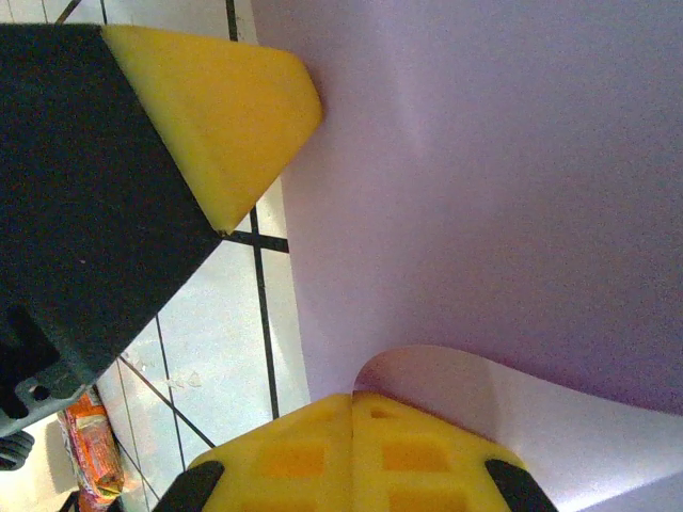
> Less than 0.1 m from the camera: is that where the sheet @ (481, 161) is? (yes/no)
Yes.
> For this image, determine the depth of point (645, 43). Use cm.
I'd estimate 5.0 cm.
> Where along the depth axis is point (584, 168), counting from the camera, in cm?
Estimated at 5.7 cm.
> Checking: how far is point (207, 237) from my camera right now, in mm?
Maybe 70 mm.
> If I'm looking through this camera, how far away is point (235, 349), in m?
0.150 m.
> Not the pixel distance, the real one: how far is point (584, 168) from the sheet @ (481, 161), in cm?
Around 1.5 cm.
